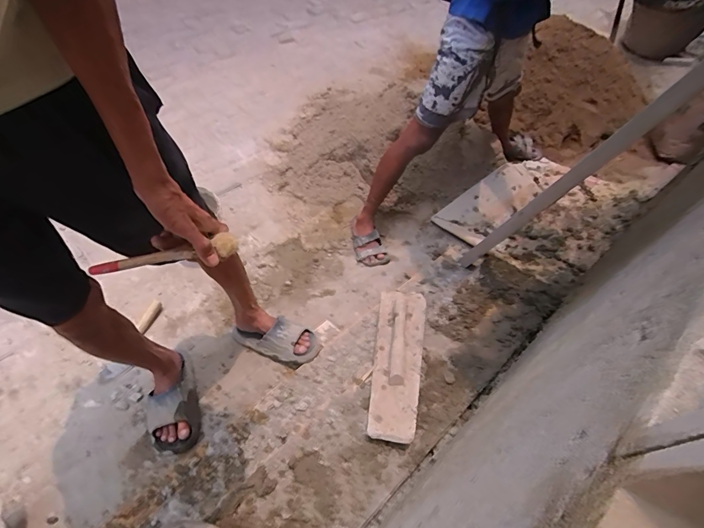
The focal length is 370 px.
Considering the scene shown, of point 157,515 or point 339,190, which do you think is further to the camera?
point 339,190

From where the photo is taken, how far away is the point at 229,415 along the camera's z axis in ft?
3.400

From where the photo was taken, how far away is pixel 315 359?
111.3 cm

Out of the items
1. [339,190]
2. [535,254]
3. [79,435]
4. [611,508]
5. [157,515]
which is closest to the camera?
[611,508]

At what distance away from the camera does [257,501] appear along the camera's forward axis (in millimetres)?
837

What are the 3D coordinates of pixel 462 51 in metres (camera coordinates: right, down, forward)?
(0.320, -0.614, 1.074)

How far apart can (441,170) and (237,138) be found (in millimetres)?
997

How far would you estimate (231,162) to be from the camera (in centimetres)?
173.3

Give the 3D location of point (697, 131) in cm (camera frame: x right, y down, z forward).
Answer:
(143.0, -54.8, 156.1)

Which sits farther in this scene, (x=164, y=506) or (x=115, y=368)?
(x=115, y=368)

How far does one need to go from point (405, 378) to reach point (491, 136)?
114.5cm

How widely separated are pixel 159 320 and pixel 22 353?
0.375 m

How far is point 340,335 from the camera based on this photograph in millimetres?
1169

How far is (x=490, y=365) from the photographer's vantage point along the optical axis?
1.072m

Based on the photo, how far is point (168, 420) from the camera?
989 millimetres

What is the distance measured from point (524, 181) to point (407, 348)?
1.026m

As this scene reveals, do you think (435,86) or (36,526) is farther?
(435,86)

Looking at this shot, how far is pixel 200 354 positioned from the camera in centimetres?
117.5

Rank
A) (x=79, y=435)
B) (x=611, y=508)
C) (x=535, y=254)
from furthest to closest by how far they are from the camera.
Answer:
(x=535, y=254) → (x=79, y=435) → (x=611, y=508)

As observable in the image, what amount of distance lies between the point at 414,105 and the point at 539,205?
744 millimetres

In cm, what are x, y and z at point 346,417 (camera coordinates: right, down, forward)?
(-1.4, 39.9, 97.5)

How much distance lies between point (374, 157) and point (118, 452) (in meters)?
1.315

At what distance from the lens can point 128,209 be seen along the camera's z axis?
0.578m
